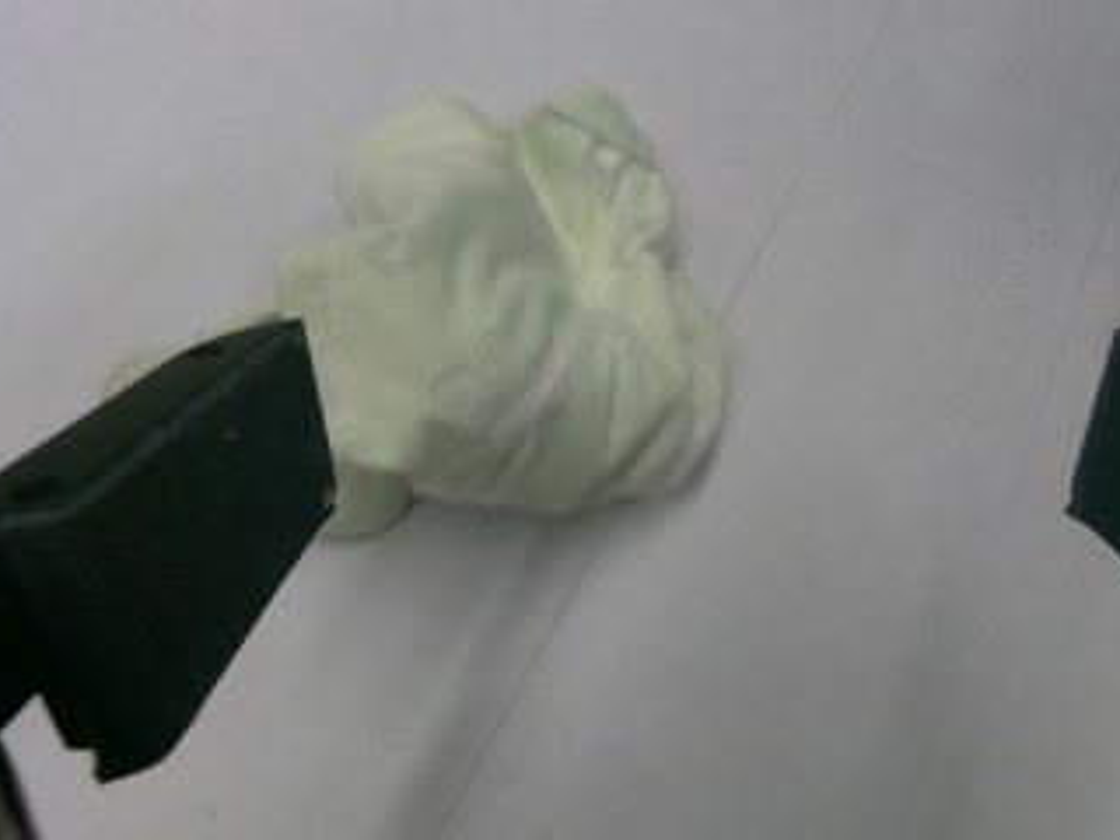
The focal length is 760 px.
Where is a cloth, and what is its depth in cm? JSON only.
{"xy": [512, 330], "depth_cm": 13.7}
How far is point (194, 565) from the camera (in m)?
0.066
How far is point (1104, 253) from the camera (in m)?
0.236
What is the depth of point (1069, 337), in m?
0.222
